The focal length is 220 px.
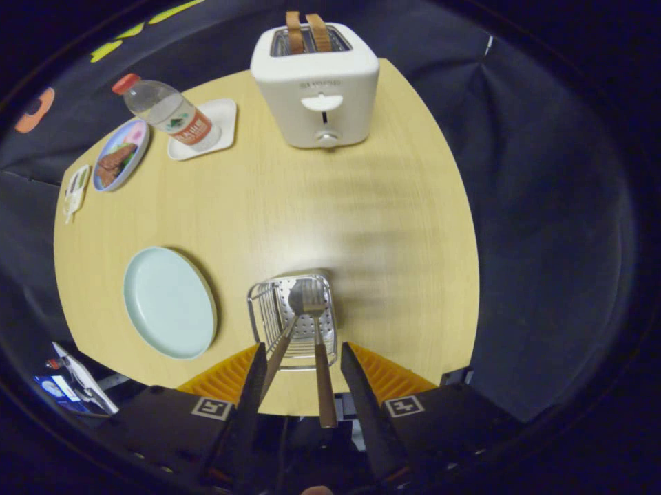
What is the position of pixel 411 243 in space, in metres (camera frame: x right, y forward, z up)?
(0.110, 0.287, 0.006)

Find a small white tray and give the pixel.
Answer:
(216,120)

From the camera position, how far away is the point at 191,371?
27.1 centimetres

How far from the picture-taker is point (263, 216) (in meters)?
0.291

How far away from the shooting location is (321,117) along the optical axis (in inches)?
7.94

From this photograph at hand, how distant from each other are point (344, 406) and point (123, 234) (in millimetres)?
538

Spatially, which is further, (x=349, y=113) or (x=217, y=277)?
(x=217, y=277)

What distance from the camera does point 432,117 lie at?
0.307 m

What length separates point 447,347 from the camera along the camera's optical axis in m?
0.271

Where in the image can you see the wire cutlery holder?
(300,349)

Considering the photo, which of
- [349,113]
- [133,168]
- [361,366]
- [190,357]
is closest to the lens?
[361,366]

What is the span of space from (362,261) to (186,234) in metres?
0.263

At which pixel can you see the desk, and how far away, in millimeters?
(285,206), 292 millimeters

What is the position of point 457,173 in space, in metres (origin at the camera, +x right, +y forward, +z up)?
(0.211, 0.299, 0.137)

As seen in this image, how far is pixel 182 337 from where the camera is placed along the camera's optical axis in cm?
27.0

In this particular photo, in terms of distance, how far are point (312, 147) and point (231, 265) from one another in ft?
0.729

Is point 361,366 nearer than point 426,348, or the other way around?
point 361,366

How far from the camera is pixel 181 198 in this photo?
0.963 ft

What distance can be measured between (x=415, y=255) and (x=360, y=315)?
11.8 centimetres

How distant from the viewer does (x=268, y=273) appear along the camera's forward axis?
283 mm
